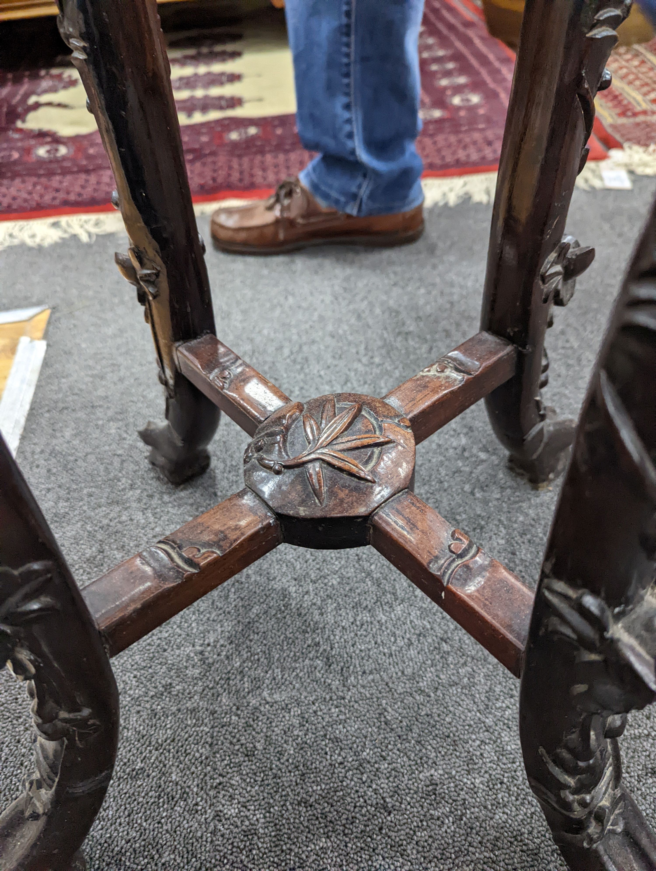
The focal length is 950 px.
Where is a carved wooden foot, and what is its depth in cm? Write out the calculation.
Pixel: (183, 434)
Edge pixels: (171, 482), (194, 387)
Size in the image = sqrt((194 - 171)^2 + (482 - 387)^2) = 98 px
True size ≈ 9.2 cm
Depth = focal length * true size / size in the image = 950 * 9.2 / 98 = 89.2 cm
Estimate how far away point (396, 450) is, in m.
0.697
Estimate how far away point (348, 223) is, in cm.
125.9
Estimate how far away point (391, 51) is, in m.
1.060
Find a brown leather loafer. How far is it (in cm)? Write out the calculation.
Pixel: (306, 224)
Edge pixels: (212, 224), (423, 225)
Size in the image = sqrt((423 - 212)^2 + (225 - 224)^2) = 211 px
True size ≈ 28.1 cm
Depth = focal length * true size / size in the image = 950 * 28.1 / 211 = 126.5 cm
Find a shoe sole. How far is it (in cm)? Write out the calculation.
Pixel: (327, 240)
Edge pixels: (215, 247), (423, 232)
Size in the image = sqrt((423 - 215)^2 + (247 - 232)^2) = 209 px
True size ≈ 28.2 cm
Depth = focal length * true size / size in the image = 950 * 28.2 / 209 = 128.2 cm
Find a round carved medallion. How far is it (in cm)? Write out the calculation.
Pixel: (329, 466)
Edge pixels: (263, 499), (409, 426)
Size in the image = sqrt((409 - 263)^2 + (499 - 426)^2) = 163 px
True size ≈ 11.9 cm
Depth = focal length * true size / size in the image = 950 * 11.9 / 163 = 69.4 cm
